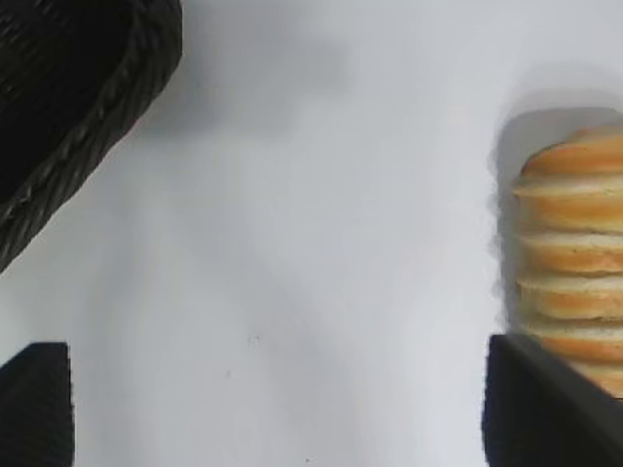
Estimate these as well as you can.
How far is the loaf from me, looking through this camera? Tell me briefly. Along the camera's viewing axis, the loaf is 0.29m out.
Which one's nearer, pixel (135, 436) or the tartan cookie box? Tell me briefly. There isn't a tartan cookie box in this view.
